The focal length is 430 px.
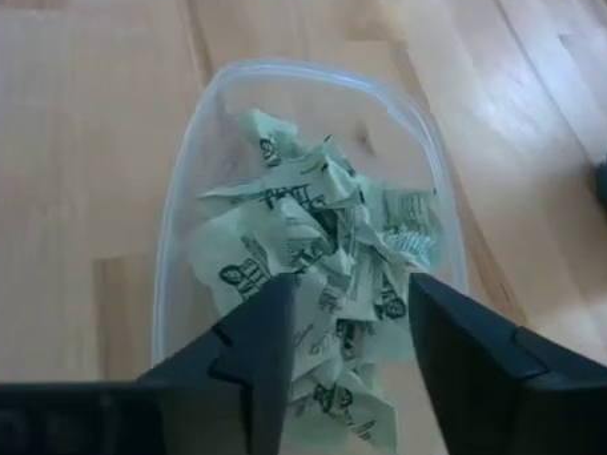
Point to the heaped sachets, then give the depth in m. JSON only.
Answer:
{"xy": [317, 257], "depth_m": 0.143}

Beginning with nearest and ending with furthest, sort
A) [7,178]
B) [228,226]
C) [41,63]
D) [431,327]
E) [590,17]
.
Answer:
[431,327], [228,226], [7,178], [41,63], [590,17]

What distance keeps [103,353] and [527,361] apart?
0.140 m

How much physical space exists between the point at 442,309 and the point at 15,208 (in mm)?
162

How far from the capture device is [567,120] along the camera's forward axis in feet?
0.875

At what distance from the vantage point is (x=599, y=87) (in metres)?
0.289

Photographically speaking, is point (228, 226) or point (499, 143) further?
point (499, 143)

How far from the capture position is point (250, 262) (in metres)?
0.146

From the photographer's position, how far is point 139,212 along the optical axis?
178mm

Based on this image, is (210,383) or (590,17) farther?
(590,17)

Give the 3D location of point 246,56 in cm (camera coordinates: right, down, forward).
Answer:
(-2.9, -8.8, 22.5)

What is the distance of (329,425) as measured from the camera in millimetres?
146

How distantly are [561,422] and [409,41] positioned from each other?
0.831 feet

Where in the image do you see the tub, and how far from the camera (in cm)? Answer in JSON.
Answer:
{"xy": [184, 185], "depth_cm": 18.6}

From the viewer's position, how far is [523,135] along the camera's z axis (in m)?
0.251

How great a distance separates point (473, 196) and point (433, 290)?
0.147m

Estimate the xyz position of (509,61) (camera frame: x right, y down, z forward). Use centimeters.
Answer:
(13.5, -10.9, 27.7)

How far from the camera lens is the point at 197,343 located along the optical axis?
0.071 metres

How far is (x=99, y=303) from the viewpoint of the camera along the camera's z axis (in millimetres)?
161
